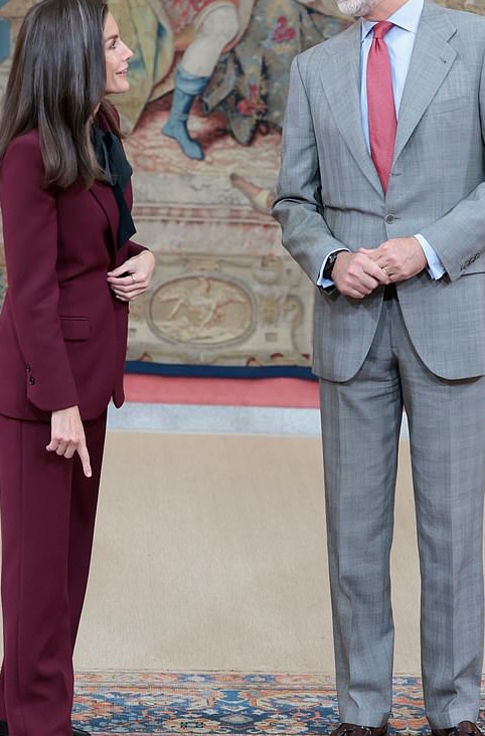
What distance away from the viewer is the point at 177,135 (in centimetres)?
1521

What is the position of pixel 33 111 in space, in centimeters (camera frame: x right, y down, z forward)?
(-50, -61, 629)

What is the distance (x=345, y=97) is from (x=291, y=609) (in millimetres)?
3196

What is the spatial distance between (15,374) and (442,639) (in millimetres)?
1417

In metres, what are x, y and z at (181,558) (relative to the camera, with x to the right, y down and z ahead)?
(-0.25, 0.78, 10.83)

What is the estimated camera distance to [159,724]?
7.55 metres

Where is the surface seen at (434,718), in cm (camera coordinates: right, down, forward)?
(51, 94, 712)

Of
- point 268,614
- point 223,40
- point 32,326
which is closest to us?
point 32,326

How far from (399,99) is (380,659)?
4.93 feet

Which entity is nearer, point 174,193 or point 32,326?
point 32,326

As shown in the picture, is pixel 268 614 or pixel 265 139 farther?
pixel 265 139

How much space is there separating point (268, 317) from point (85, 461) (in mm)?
9110

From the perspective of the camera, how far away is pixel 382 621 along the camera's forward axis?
23.5ft

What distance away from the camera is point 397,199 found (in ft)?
22.4

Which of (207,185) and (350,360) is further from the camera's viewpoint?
(207,185)

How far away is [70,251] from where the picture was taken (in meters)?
6.44

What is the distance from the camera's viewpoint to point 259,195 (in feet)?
50.1

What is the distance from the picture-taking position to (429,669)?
279 inches

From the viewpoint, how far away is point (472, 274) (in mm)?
6868

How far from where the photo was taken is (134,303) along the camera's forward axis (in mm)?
15342

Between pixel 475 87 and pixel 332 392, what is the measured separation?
941mm

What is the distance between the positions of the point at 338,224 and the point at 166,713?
1613 mm

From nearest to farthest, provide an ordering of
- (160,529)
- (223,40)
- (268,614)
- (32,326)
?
(32,326) → (268,614) → (160,529) → (223,40)
